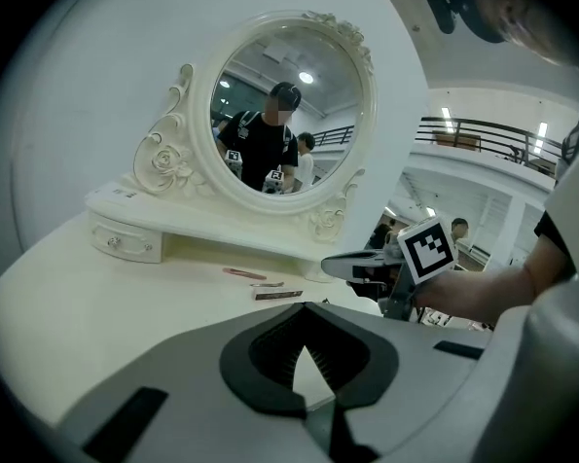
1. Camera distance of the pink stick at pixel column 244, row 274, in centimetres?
Approximately 35.2 centimetres
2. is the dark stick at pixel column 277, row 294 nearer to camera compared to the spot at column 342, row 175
Yes
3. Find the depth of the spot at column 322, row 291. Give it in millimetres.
Approximately 423 millimetres
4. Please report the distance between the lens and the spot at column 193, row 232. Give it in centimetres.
Approximately 26.0 centimetres
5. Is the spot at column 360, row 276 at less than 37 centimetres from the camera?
Yes
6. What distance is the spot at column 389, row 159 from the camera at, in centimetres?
Approximately 54.9 centimetres
